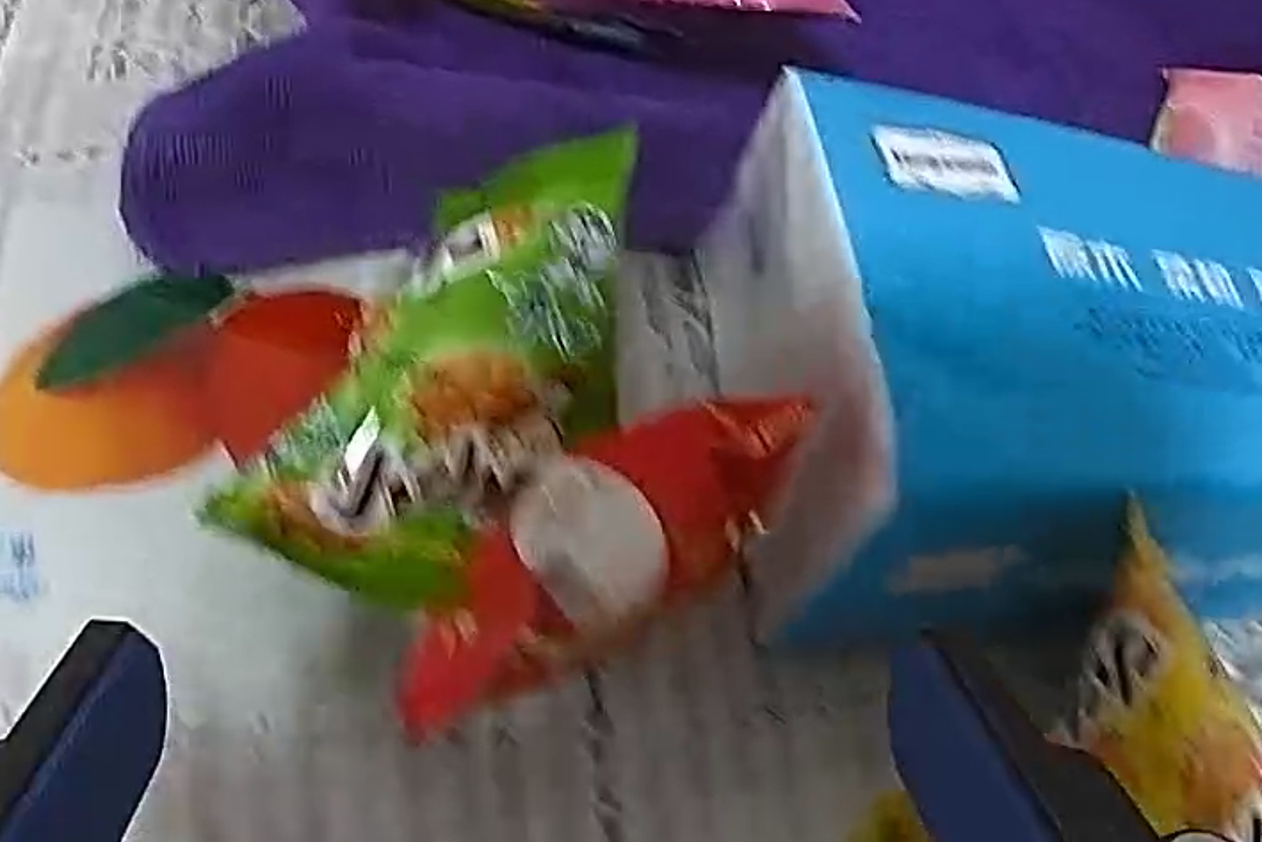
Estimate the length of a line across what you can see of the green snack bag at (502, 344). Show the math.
True size ≈ 7.1 cm
Opposite edges: (321, 576), (629, 182)
Apparent size = √((629 - 321)² + (576 - 182)²) = 500 px
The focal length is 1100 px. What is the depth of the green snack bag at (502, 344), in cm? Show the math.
Depth = focal length × true size / apparent size = 1100 × 7.1 / 500 = 15.6 cm
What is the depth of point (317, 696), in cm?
16.4
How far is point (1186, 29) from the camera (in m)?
0.34
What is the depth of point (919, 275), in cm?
16.2
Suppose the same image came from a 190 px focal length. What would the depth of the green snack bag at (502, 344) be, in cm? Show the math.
Depth = focal length × true size / apparent size = 190 × 7.1 / 500 = 2.7 cm
